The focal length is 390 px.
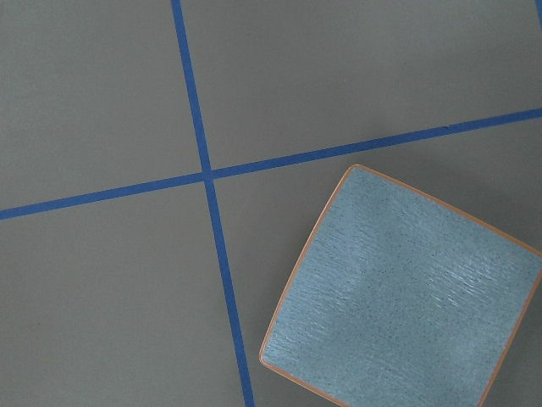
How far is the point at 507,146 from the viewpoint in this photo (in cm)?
43.8

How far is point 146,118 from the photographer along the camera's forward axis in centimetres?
43.7

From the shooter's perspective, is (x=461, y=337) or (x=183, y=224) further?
(x=183, y=224)

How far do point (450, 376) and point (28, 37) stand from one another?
568 mm

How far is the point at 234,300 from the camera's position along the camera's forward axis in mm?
429

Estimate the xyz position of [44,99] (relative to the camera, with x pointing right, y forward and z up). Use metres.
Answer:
(-0.253, 0.438, 0.118)

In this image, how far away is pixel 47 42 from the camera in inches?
17.34

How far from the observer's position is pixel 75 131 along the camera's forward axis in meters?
0.437

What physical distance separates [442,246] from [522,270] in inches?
3.00

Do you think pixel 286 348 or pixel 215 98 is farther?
pixel 215 98

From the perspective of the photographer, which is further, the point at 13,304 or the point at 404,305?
the point at 13,304

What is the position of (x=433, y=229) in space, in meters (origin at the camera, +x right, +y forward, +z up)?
(0.155, 0.377, -0.023)

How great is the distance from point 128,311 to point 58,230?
0.118 meters

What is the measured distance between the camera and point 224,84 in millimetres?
439

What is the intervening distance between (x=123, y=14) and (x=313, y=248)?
336mm

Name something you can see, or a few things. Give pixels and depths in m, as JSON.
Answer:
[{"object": "plate", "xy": [407, 287], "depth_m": 0.378}]

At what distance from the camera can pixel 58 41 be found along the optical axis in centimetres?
44.1

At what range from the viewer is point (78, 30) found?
1.447 ft
